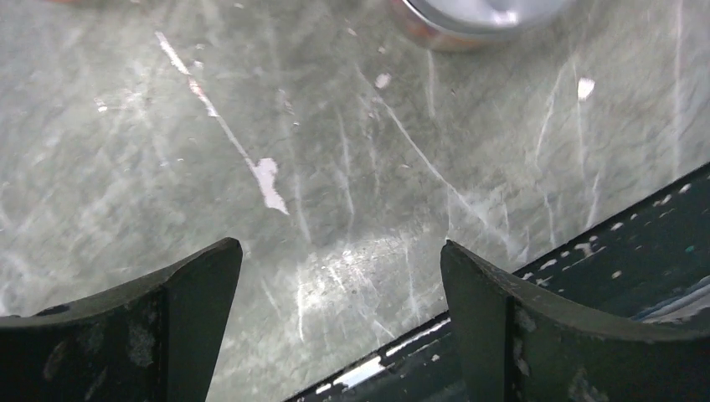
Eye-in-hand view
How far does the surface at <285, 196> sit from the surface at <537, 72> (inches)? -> Estimated: 5.9 inches.
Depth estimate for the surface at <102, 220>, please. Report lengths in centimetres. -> Somewhere near 20.9 centimetres.
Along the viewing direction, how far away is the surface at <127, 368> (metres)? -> I'd say 0.075 metres.
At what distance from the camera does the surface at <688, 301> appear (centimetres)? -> 21.2 centimetres or so.
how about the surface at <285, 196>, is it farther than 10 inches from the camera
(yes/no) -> No
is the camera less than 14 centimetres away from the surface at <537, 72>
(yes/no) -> No
